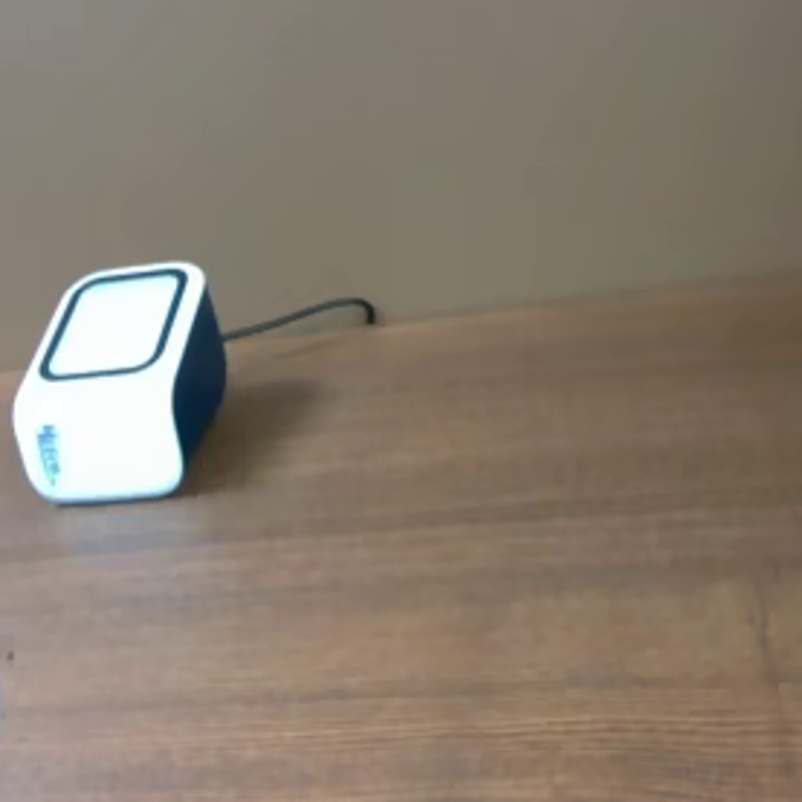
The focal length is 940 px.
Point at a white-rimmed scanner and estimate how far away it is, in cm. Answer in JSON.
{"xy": [128, 372], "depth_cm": 48.5}
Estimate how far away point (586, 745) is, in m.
0.307
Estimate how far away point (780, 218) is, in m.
0.597
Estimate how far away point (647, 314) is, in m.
0.590
